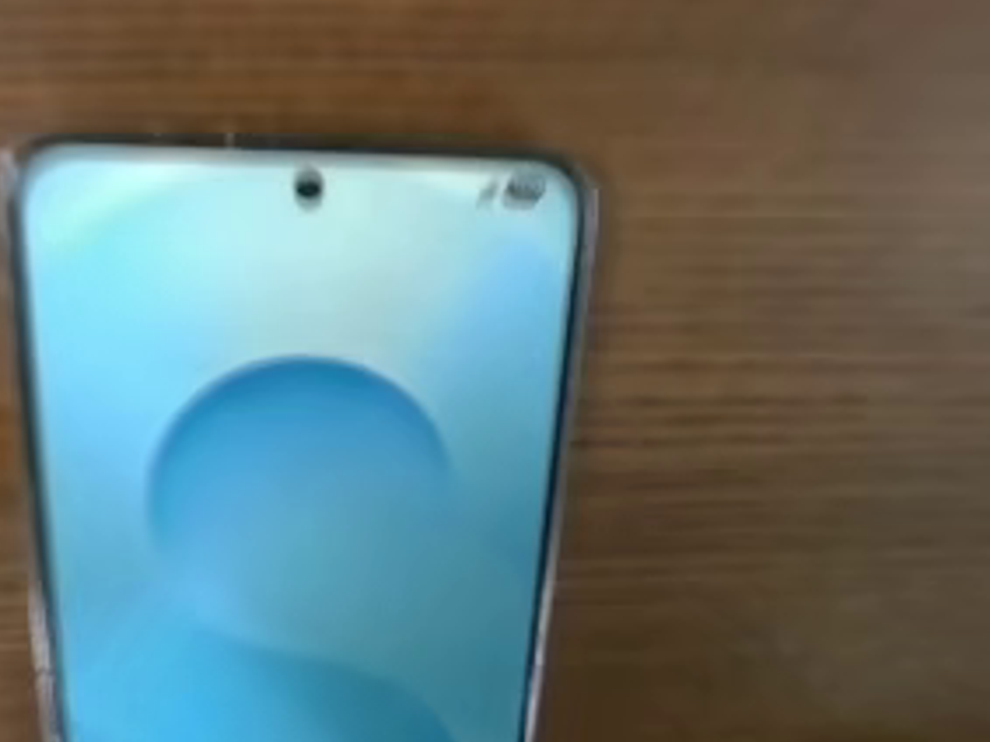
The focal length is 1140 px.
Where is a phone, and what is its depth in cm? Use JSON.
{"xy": [299, 309], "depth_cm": 13.8}
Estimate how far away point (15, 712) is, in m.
0.163
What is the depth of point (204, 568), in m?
0.150
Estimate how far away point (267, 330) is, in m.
0.138
